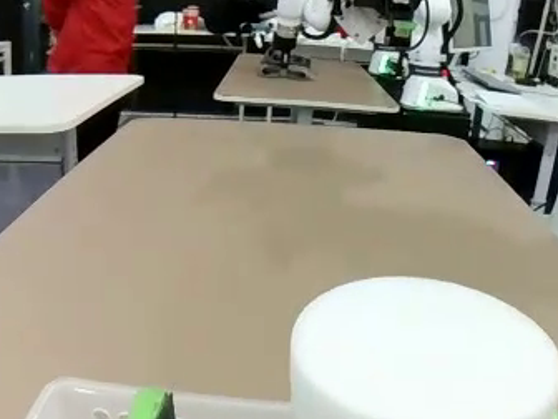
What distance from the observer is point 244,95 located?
1.886 metres

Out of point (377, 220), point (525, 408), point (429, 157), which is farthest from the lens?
point (429, 157)

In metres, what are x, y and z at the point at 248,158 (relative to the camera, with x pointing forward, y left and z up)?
(0.842, 0.044, 0.071)

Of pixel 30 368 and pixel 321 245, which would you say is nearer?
pixel 30 368

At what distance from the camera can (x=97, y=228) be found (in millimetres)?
582

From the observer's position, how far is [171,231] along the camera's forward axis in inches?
23.09

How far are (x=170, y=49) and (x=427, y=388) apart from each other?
442.5 cm

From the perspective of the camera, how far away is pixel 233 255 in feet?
1.786

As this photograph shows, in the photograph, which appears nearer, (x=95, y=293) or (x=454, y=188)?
(x=95, y=293)

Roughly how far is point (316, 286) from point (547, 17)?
4.681 m

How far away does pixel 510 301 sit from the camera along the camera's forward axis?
1.578ft

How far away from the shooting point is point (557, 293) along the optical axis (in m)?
0.499

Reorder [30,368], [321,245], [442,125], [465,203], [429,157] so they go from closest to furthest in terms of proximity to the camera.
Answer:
[30,368] → [321,245] → [465,203] → [429,157] → [442,125]

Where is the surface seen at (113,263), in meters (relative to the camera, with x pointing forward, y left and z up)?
(0.515, 0.146, -0.046)

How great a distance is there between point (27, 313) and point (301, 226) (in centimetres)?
29.1

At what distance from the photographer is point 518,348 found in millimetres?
105

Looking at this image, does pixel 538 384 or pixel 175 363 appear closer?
pixel 538 384

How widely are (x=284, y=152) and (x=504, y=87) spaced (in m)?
1.759

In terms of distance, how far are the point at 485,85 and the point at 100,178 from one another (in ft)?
6.565

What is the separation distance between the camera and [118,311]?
0.439 metres

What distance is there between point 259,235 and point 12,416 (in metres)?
0.316

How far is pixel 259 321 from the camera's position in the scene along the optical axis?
43.7 centimetres

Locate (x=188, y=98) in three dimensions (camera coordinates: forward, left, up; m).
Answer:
(4.576, 0.707, 0.852)
